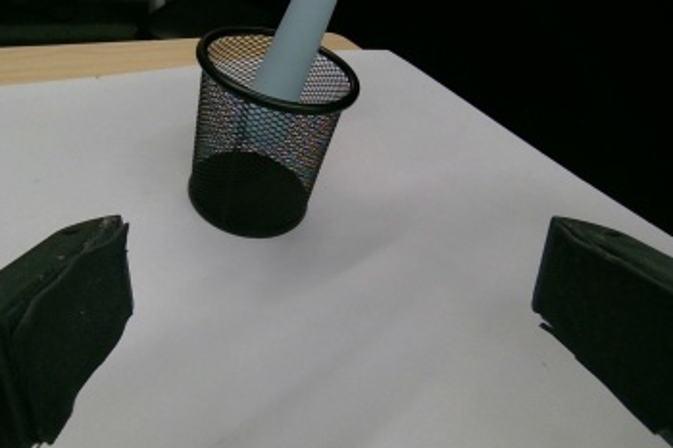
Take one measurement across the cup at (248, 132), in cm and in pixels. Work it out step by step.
True size ≈ 7.8 cm
Edge pixels: (196, 129), (332, 137)
Apparent size = √((332 - 196)² + (137 - 129)²) = 136 px
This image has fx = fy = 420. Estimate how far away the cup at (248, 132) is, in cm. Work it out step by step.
Depth = focal length × true size / apparent size = 420 × 7.8 / 136 = 24.1 cm
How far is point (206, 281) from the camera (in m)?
0.237
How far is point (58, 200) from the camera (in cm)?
24.8
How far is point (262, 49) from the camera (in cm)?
25.8
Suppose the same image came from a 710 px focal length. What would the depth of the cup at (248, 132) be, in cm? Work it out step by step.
Depth = focal length × true size / apparent size = 710 × 7.8 / 136 = 40.7 cm
